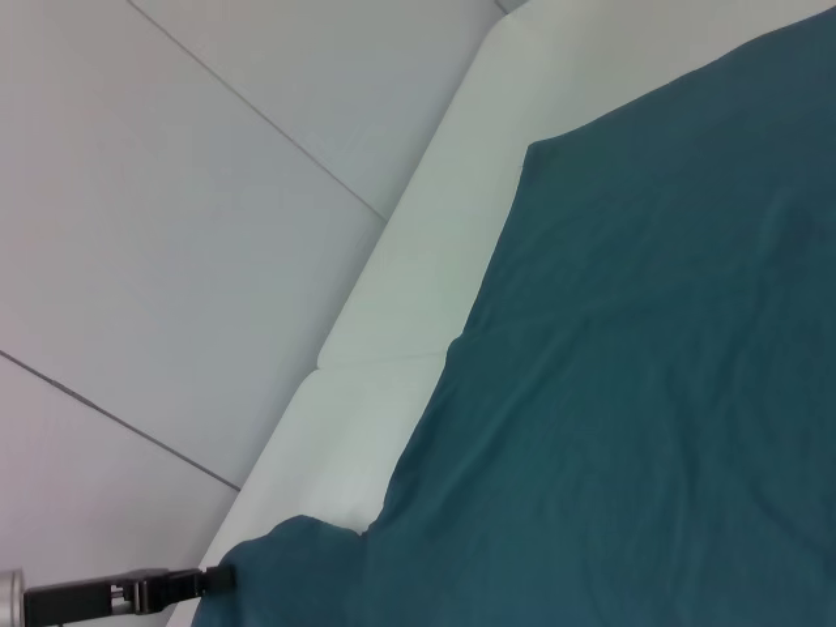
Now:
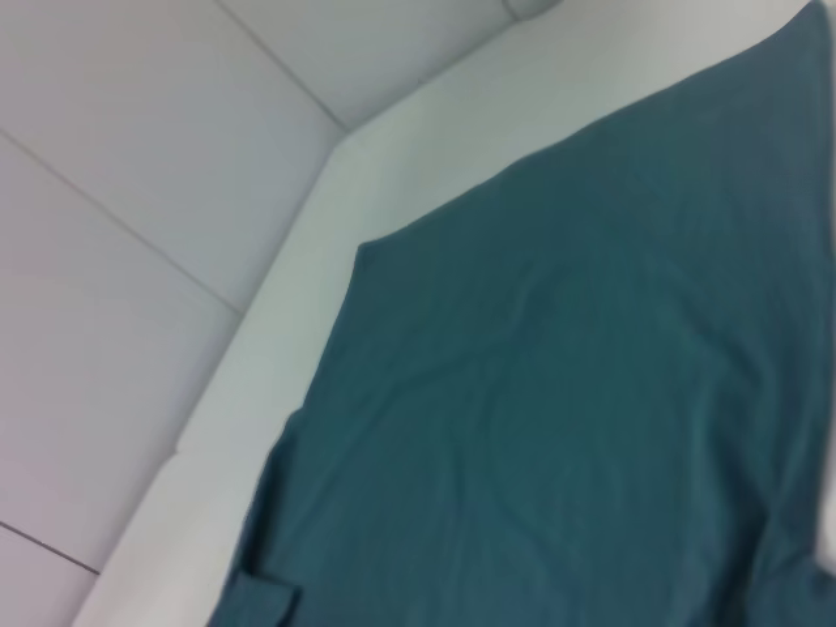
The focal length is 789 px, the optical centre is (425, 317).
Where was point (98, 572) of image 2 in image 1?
[238, 488]
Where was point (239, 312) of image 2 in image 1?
[383, 218]
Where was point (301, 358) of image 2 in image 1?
[459, 276]
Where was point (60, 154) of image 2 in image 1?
[198, 35]
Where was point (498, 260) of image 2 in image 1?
[732, 166]
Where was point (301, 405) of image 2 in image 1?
[461, 333]
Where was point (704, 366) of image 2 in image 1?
out of view
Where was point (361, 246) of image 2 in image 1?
[532, 145]
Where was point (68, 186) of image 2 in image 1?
[206, 71]
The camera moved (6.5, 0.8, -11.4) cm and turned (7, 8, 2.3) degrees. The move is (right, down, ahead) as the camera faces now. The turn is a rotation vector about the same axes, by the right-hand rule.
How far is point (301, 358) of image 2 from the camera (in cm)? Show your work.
Same point in image 1: (459, 276)
Lens distortion: small
With the camera's turn undone = (459, 276) rotated by (-7, -8, -2.3) degrees = (349, 374)
Disparity in x = 349 - 301 = 48 px
Pixels from centre = 349 - 425 = -76 px
Depth = (focal length * move right - pixels from centre * move ahead) / disparity = (789 * 6.5 - (-76) * (-11.4)) / 48 = (5128.5 - 866.4) / 48 = 4262.1 / 48 = 88.8 cm
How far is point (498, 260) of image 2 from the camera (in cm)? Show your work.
Same point in image 1: (732, 166)
Lens distortion: small
With the camera's turn undone = (732, 166) rotated by (-7, -8, -2.3) degrees = (603, 259)
Disparity in x = 603 - 498 = 105 px
Pixels from centre = 603 - 425 = 178 px
Depth = (focal length * move right - pixels from centre * move ahead) / disparity = (789 * 6.5 - 178 * (-11.4)) / 105 = (5128.5 - (-2029.2)) / 105 = 7157.7 / 105 = 68.2 cm
